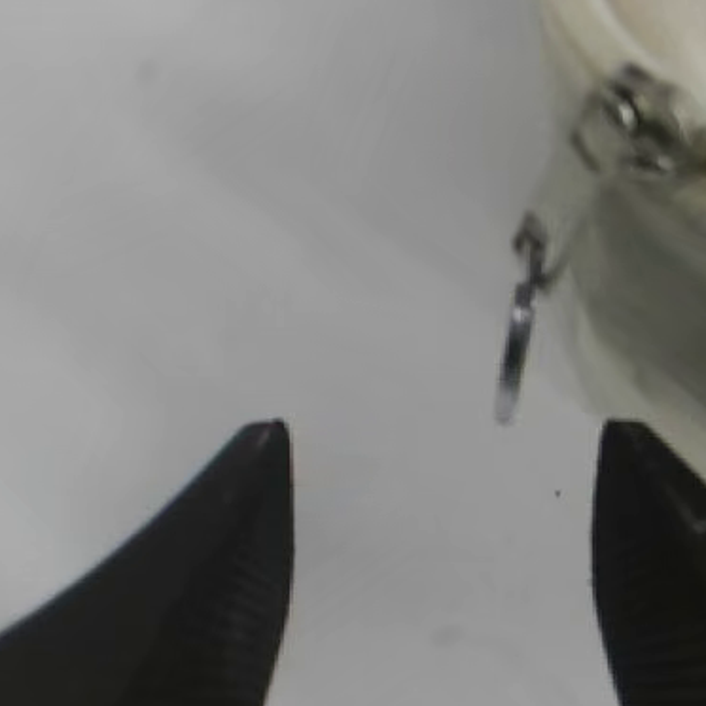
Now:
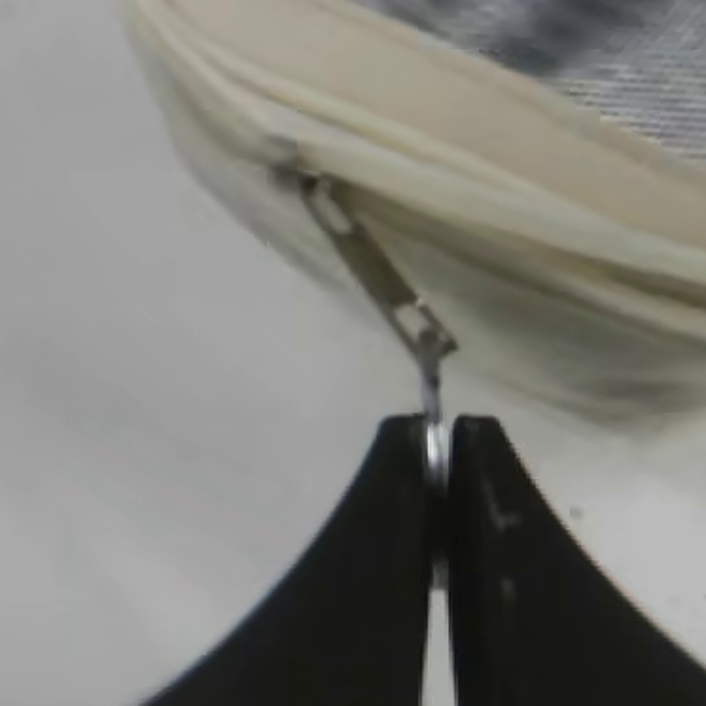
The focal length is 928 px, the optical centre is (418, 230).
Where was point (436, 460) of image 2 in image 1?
on the gripper
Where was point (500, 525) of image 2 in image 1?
on the gripper
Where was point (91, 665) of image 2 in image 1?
out of view
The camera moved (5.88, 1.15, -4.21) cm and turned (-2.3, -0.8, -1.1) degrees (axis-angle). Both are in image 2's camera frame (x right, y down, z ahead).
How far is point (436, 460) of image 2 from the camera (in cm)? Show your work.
Same point in image 1: it moves with the camera, so can't triangulate
Depth ≈ 10.5 cm
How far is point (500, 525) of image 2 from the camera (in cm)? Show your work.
Same point in image 1: it moves with the camera, so can't triangulate
Depth ≈ 8.9 cm
